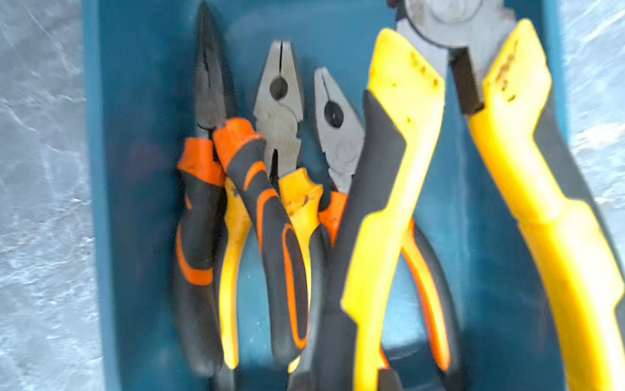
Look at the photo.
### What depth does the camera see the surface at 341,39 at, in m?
0.188 metres

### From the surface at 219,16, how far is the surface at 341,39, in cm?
6.3 centimetres

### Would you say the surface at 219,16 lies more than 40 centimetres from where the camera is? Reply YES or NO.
NO

